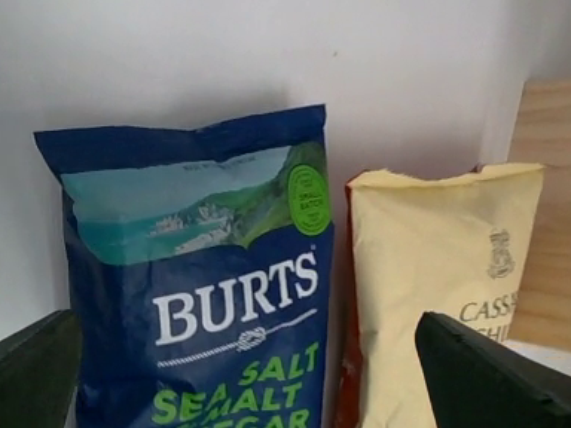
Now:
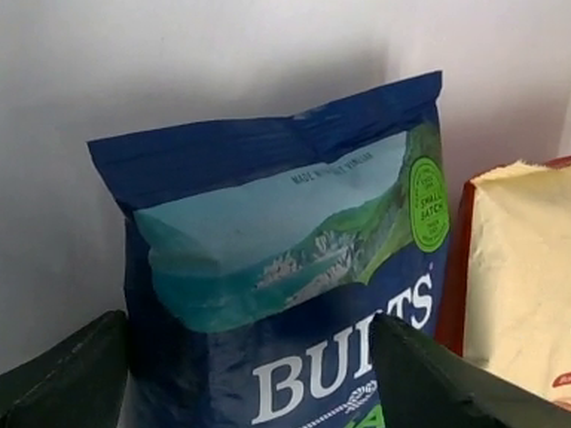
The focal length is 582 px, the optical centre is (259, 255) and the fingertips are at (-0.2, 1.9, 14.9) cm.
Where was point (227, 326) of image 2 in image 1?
[130, 261]
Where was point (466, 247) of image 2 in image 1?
[350, 237]
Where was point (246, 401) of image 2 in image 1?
[149, 325]
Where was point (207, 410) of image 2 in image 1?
[121, 329]
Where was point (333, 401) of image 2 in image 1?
[224, 338]
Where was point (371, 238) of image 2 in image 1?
[249, 214]
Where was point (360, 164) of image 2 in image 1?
[243, 163]
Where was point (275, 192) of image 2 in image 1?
[169, 174]
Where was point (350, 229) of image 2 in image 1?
[229, 205]
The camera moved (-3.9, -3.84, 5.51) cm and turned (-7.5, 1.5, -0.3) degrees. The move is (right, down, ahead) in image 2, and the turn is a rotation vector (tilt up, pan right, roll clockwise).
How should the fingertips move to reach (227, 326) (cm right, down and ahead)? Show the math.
In image 1: (130, 261)
Lens distortion: small
Corrected for the turn = (130, 261) rotated by (7.5, -1.5, 0.3) degrees = (113, 184)
Disparity in y = 184 - 326 = -142 px
Pixels from centre = 184 - 255 = -71 px
Depth = (focal length * move down - pixels from centre * move ahead) / disparity = (582 * (-3.84) - (-71) * 5.51) / (-142) = (-2234.88 - (-391.21)) / (-142) = -1843.67 / (-142) = 13.0 cm
Right of the camera = (x - centre x) * depth / focal length = (227 - 259) * 13.0 / 582 = -0.7 cm
Down from the camera = (y - centre y) * depth / focal length = (326 - 255) * 13.0 / 582 = 1.6 cm
From the fingertips = (right, down, depth) - fingertips = (-0.7, 1.6, 13.0) - (-0.2, 1.9, 14.9) = (-0.5, -0.3, -1.9) cm
Between the fingers? maybe
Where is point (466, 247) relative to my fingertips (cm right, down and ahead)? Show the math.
In image 1: (350, 237)
Lens distortion: small
Corrected for the turn = (350, 237) rotated by (7.5, -1.5, 0.3) degrees = (336, 161)
Disparity in x = 336 - 466 = -130 px
Pixels from centre = 336 - 259 = 77 px
Depth = (focal length * move right - pixels from centre * move ahead) / disparity = (582 * (-3.9) - 77 * 5.51) / (-130) = (-2269.8 - 424.27) / (-130) = -2694.07 / (-130) = 20.7 cm
Right of the camera = (x - centre x) * depth / focal length = (466 - 259) * 20.7 / 582 = 7.4 cm
Down from the camera = (y - centre y) * depth / focal length = (247 - 255) * 20.7 / 582 = -0.3 cm
From the fingertips = (right, down, depth) - fingertips = (7.4, -0.3, 20.7) - (-0.2, 1.9, 14.9) = (7.6, -2.2, 5.8) cm
Between the fingers? no
